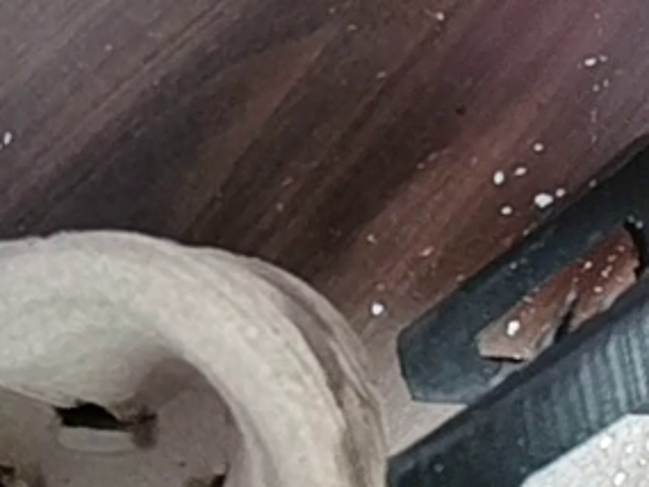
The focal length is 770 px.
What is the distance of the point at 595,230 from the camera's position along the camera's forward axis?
0.158 meters

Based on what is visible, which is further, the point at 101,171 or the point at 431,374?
the point at 101,171

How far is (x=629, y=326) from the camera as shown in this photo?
75mm

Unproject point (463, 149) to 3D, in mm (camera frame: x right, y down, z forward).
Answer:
(42, -29, 230)

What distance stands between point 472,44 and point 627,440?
13.4 centimetres

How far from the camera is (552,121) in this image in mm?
232

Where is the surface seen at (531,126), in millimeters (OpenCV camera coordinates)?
(65, -36, 232)

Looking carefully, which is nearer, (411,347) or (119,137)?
(411,347)

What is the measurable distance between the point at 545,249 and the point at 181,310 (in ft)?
0.300

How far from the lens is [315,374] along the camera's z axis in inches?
3.72

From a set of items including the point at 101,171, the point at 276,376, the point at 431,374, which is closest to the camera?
the point at 276,376

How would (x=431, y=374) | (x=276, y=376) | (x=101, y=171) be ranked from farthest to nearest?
(x=101, y=171) → (x=431, y=374) → (x=276, y=376)

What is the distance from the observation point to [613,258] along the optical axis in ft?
0.747

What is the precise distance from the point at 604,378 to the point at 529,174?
16.1cm

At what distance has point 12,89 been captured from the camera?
22.3cm

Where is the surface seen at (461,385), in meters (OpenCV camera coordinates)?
(0.030, 0.031, 0.164)

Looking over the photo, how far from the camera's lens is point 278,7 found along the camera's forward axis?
23.1 centimetres

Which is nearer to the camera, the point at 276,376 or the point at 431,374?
the point at 276,376

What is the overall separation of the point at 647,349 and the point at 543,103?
17.1cm

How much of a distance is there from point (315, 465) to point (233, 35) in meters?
0.169

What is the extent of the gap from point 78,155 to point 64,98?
1.9 centimetres

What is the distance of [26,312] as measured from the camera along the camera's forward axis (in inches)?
3.97

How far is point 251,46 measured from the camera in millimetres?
229
